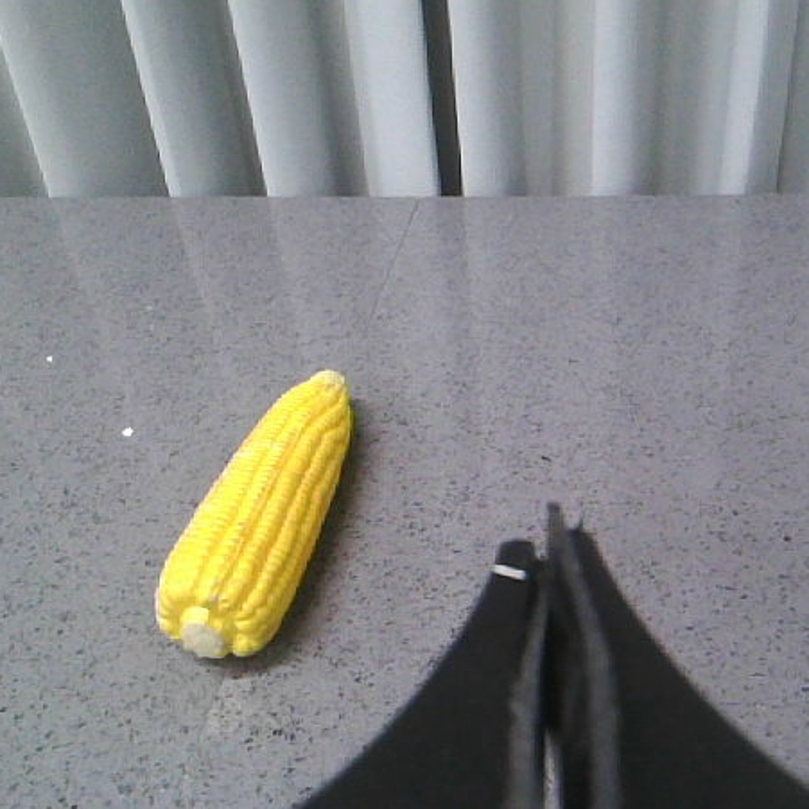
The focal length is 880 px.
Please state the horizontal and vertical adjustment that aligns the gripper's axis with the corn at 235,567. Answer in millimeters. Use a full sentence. The sideways and vertical offset from the gripper's axis to the corn at 235,567 is 119 mm to the left and 122 mm down.
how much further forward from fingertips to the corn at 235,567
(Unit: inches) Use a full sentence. In the pointing direction, the distance still to close between the jaws and the corn at 235,567 is 7.6 in.
